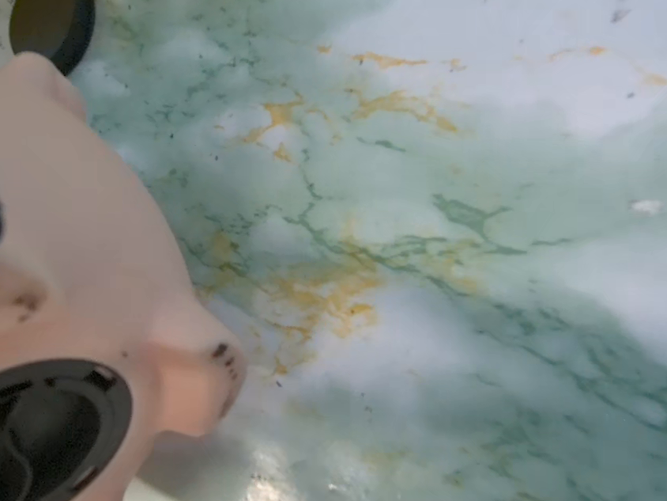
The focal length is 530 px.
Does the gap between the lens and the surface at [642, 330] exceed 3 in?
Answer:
yes
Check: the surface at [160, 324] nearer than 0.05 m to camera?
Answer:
no
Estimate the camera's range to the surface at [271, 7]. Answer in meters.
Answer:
0.153 m
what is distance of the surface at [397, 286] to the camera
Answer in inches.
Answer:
5.1 in
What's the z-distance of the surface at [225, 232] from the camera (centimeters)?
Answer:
14.7 cm
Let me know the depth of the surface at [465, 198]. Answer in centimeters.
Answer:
12.9 cm
